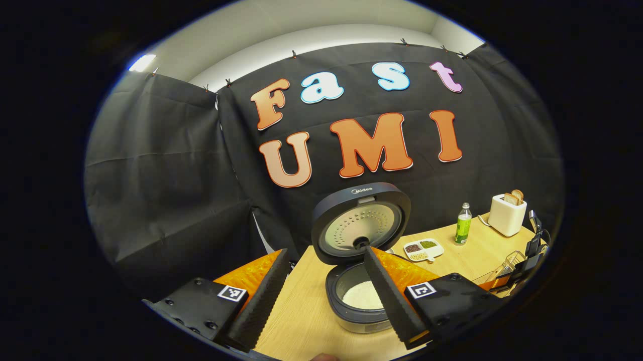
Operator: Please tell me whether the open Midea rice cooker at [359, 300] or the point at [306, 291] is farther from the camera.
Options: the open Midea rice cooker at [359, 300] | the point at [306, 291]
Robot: the point at [306, 291]
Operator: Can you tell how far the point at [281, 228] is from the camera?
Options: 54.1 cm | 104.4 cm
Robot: 104.4 cm
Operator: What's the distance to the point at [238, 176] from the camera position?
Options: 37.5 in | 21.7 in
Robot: 37.5 in
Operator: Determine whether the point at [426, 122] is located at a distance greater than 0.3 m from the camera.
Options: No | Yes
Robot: Yes
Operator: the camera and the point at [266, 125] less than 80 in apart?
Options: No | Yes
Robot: Yes
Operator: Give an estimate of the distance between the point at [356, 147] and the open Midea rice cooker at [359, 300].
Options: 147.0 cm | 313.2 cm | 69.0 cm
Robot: 69.0 cm
